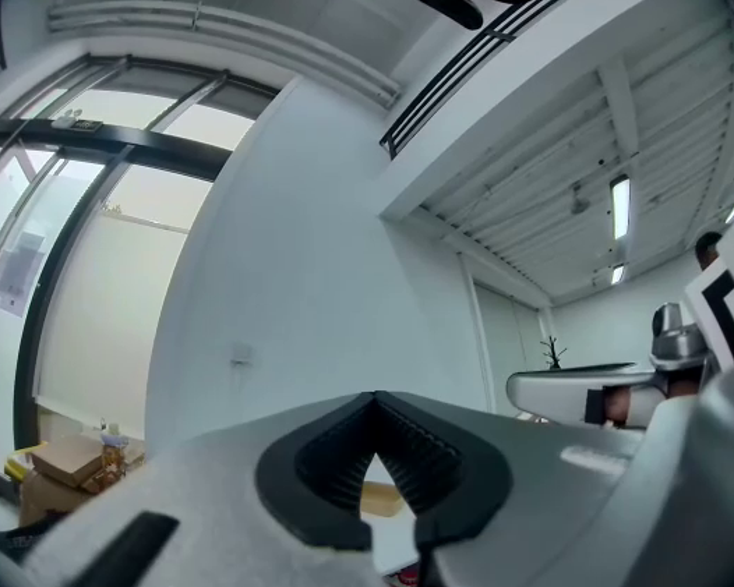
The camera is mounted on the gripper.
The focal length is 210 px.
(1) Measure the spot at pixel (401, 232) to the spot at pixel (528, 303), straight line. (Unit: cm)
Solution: About 362.4 centimetres
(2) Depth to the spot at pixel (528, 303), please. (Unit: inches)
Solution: About 143.9 inches
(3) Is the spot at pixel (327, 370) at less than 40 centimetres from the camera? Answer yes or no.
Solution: No
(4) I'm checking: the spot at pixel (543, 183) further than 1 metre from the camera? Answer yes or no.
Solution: Yes
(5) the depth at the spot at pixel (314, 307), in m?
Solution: About 1.078 metres
